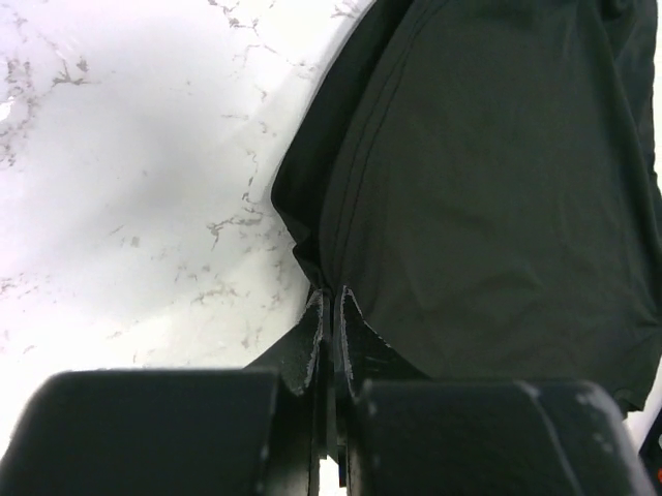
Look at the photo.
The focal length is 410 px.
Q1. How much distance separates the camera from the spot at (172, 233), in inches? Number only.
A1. 6.2

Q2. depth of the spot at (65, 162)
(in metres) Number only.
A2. 0.132

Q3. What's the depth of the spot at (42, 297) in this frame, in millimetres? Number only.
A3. 136

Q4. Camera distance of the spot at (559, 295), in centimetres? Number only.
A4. 34.4

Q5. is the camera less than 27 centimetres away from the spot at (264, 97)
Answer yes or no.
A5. Yes.

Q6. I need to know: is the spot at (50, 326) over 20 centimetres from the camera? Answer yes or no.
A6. No.

